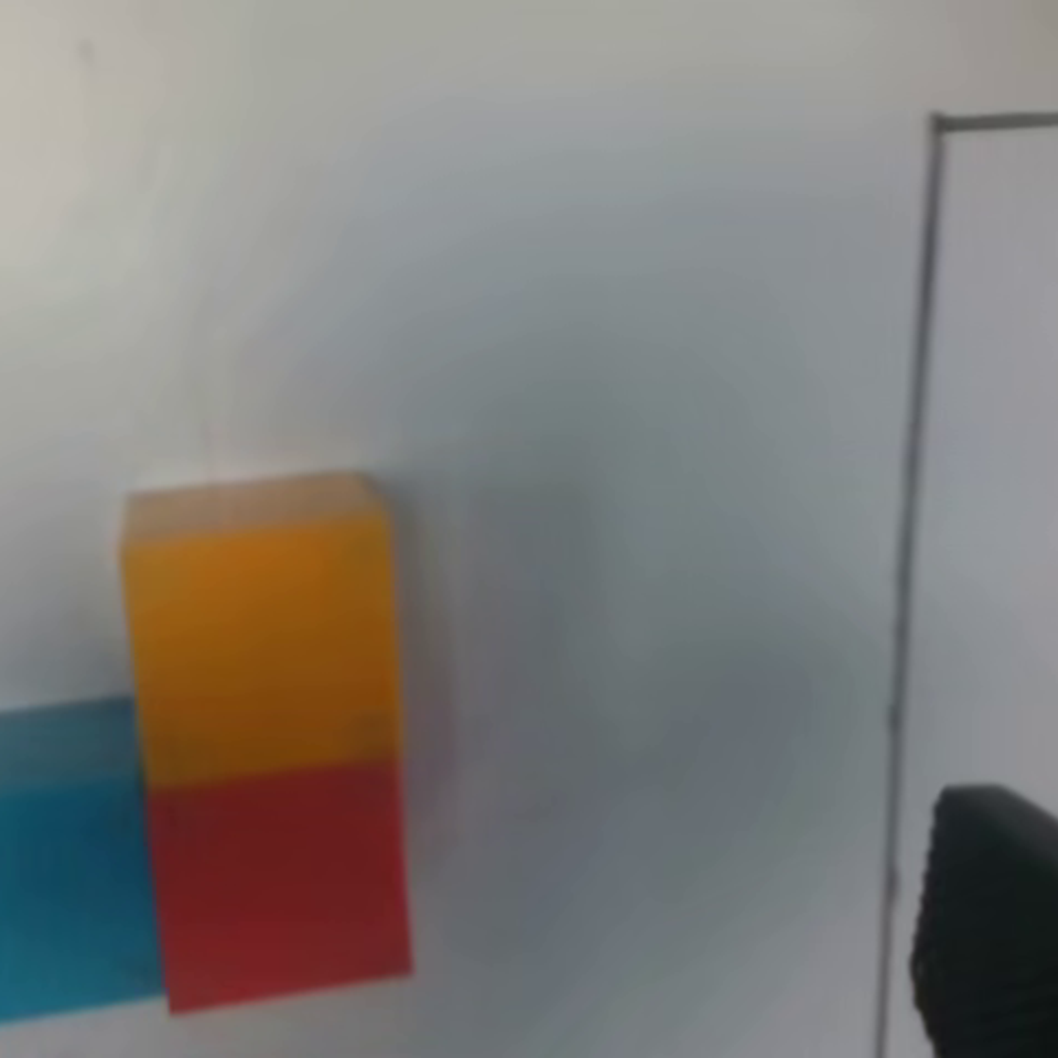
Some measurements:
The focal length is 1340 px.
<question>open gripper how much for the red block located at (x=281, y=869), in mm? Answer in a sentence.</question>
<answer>The real-world width of the red block located at (x=281, y=869) is close to 38 millimeters.</answer>
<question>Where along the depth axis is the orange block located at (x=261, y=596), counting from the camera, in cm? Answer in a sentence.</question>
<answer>The camera is separated from the orange block located at (x=261, y=596) by 19.7 centimeters.</answer>
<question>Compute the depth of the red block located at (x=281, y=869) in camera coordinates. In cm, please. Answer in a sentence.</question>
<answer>The estimated depth of the red block located at (x=281, y=869) from the camera is 20.6 centimeters.</answer>
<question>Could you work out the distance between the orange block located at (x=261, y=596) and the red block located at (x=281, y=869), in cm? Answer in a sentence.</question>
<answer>Taking depth into account, the orange block located at (x=261, y=596) and the red block located at (x=281, y=869) are 4.3 centimeters apart.</answer>
